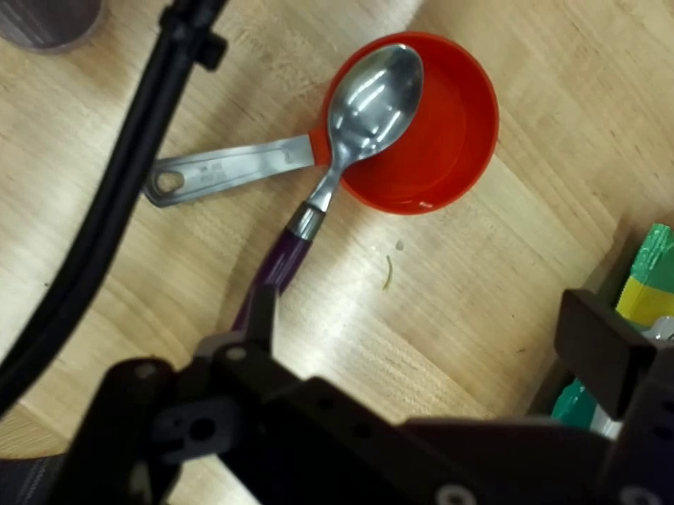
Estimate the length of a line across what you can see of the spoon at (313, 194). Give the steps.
Real size ≈ 11.9 cm
Endpoints: (247, 294), (411, 48)
Size in the image = √((411 − 247)² + (294 − 48)²) = 296 px
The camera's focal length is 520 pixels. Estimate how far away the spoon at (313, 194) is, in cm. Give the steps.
Depth = focal length × real size / size in the image = 520 × 11.9 / 296 = 20.9 cm
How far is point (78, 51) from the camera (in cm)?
21.3
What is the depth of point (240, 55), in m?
0.231
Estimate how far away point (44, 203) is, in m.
0.217
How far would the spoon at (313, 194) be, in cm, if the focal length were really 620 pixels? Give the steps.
Depth = focal length × real size / size in the image = 620 × 11.9 / 296 = 24.9 cm
